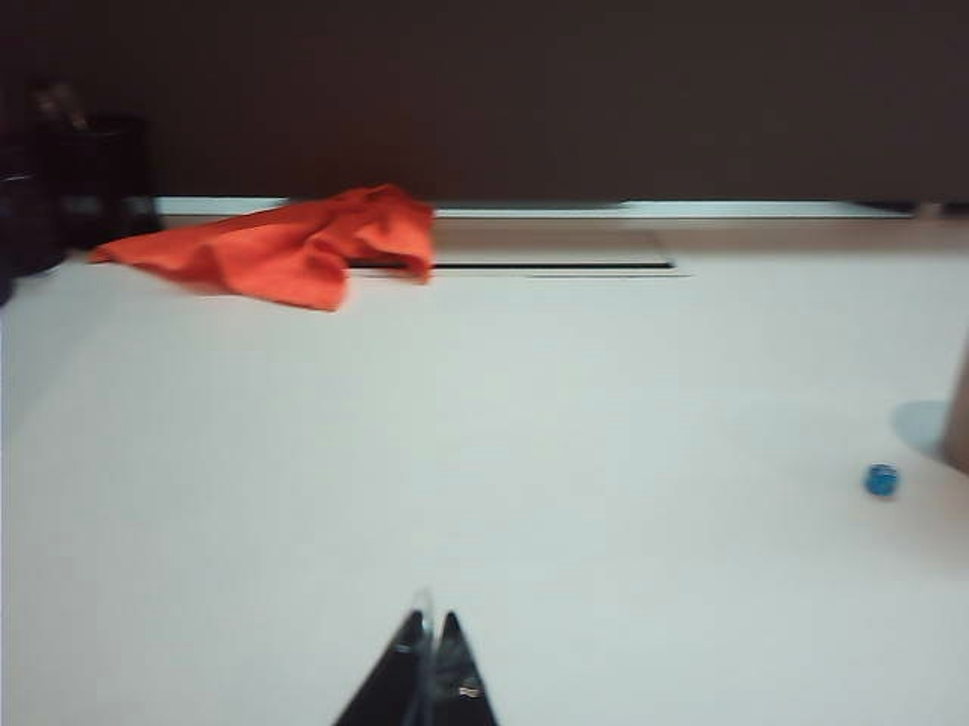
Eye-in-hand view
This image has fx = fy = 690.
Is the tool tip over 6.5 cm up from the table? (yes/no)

Yes

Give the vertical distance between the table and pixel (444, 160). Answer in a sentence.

Relative to the table, the height of pixel (444, 160) is 6.1 cm.

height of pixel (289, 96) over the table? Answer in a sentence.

Pixel (289, 96) is 11.7 cm above the table.

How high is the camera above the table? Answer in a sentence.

The lens's height over the table is 23.1 cm.

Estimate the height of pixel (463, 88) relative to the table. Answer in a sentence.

Measured up from the table, pixel (463, 88) is at 12.7 cm.

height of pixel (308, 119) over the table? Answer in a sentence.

Measured up from the table, pixel (308, 119) is at 9.7 cm.

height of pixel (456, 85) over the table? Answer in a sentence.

Measured up from the table, pixel (456, 85) is at 13.0 cm.

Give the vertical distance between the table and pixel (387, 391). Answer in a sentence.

Relative to the table, the height of pixel (387, 391) is 0.0 cm.

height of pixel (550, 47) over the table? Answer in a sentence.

Pixel (550, 47) is 16.3 cm above the table.

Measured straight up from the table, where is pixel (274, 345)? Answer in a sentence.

Relative to the table, the height of pixel (274, 345) is 0.0 cm.

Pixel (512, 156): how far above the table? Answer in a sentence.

Pixel (512, 156) is 6.6 cm above the table.

